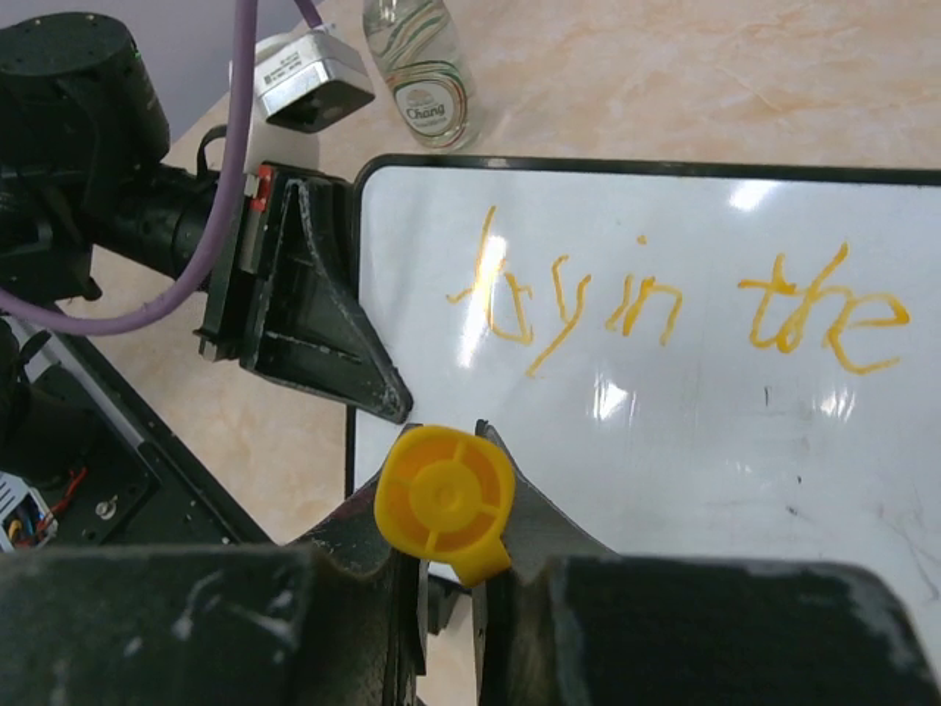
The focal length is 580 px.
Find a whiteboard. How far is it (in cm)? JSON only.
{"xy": [740, 427], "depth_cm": 21.7}
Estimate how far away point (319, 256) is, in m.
0.264
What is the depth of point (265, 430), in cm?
41.9
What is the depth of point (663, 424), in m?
0.227
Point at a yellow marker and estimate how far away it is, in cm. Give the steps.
Location: (446, 489)
Endpoints: (440, 560), (448, 428)
Apparent size = sqrt((448 - 440)^2 + (560 - 428)^2) = 132 px
Physical size: about 1.8 cm
Depth = focal length * physical size / apparent size = 580 * 1.8 / 132 = 7.9 cm
